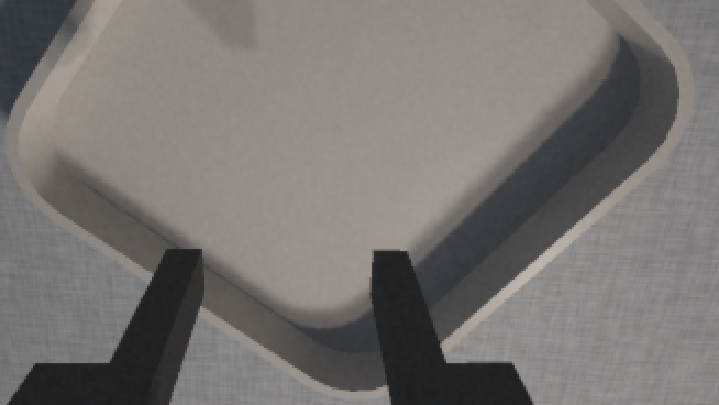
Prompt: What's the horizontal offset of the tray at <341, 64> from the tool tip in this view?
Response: Right by 19 mm

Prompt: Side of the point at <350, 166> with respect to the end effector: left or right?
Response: Right

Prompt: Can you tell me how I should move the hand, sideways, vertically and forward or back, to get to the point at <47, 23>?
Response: Left by 94 mm; up by 59 mm; forward by 82 mm

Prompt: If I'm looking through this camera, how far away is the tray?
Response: ~193 mm

